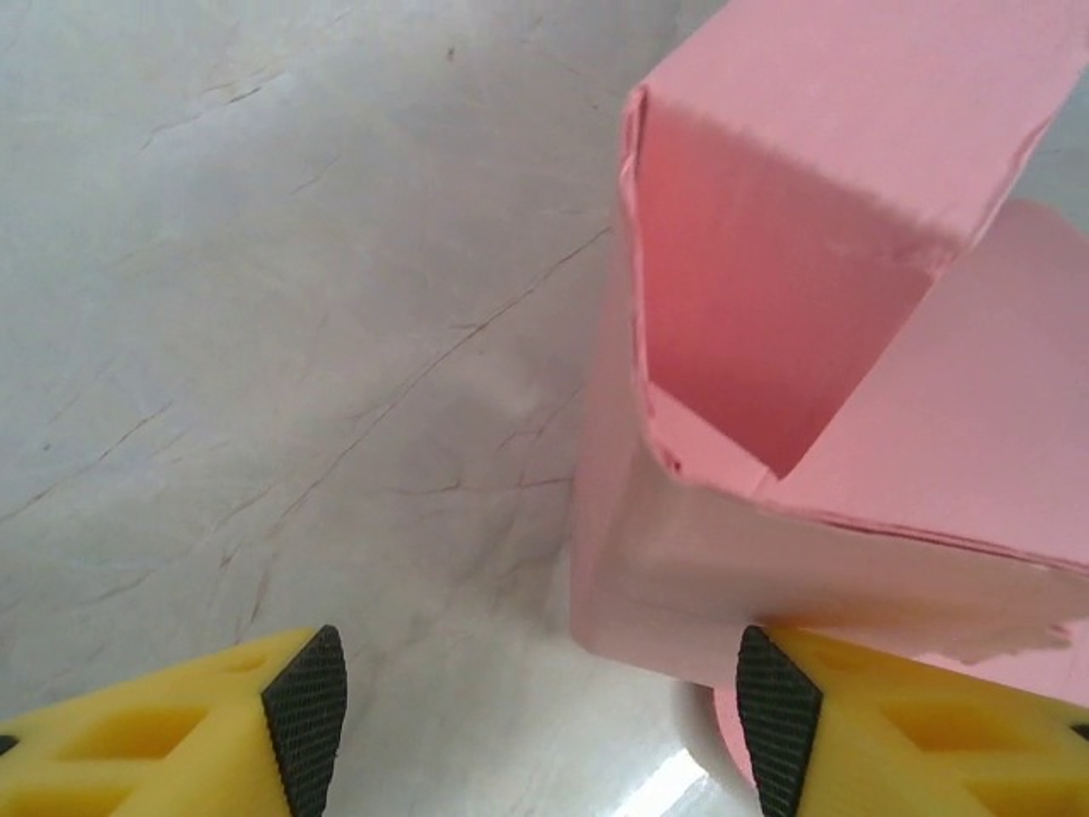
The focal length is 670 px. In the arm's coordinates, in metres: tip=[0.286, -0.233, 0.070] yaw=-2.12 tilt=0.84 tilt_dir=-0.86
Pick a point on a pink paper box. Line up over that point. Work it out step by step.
Pink paper box: pixel (766, 157)
Spot straight below the gripper: (457, 658)
Error right in the picture ≈ 0.010 m
Error up in the picture ≈ 0.052 m
Picture right, in the arm's axes = (cos(yaw), sin(yaw)) = (cos(-2.12), sin(-2.12)) = (-0.522, -0.853)
Picture up, in the arm's axes = (-sin(yaw), cos(yaw)) = (0.853, -0.522)
Move = error right * picture right + error up * picture up = 0.010 * (-0.522, -0.853) + 0.052 * (0.853, -0.522) = (0.039, -0.036) m
Target = tip + move = (0.286, -0.233) + (0.039, -0.036) = (0.325, -0.269) m
Length of the move = sqrt(0.039^2 + (-0.036)^2) = 0.053 m
Lined up before the move (within 0.02 m)? 0.053 >= 0.02, so no
